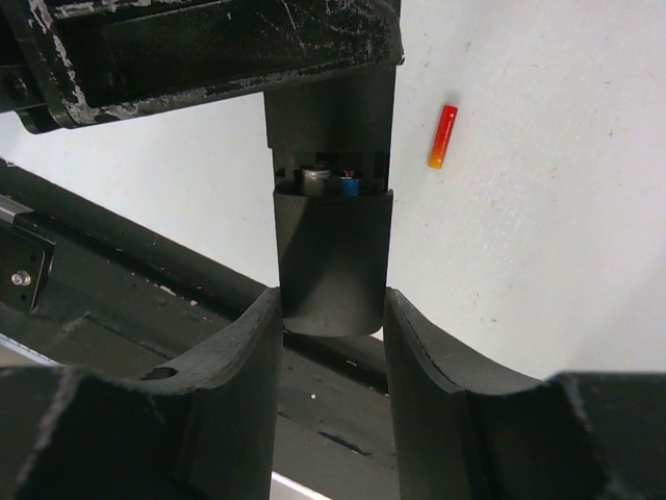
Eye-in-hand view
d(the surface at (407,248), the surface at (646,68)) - 19.6 centimeters.
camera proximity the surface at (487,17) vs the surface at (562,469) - The surface at (562,469).
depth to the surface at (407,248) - 31.2 centimeters.
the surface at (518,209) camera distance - 29.4 centimeters.
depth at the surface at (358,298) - 14.5 centimeters.
